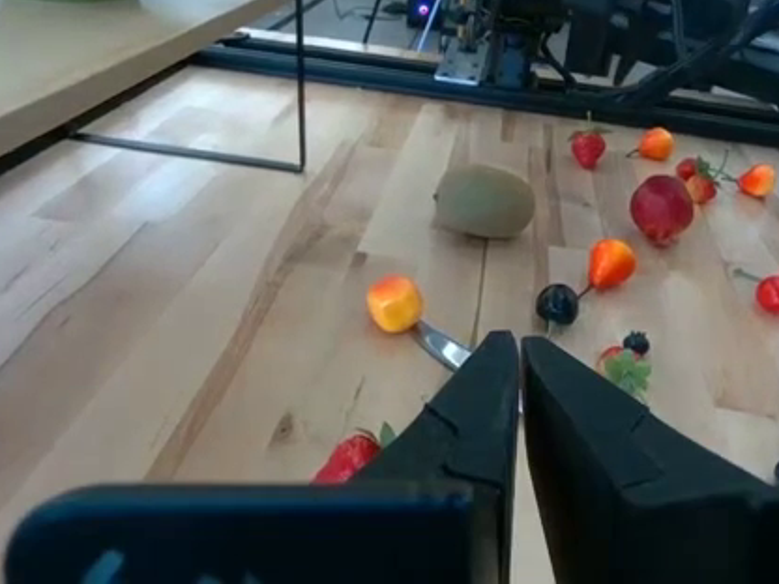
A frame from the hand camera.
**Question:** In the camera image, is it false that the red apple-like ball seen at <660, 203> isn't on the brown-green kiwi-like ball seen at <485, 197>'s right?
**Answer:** yes

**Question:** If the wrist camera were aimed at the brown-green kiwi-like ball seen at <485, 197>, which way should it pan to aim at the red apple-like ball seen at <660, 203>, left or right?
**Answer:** right

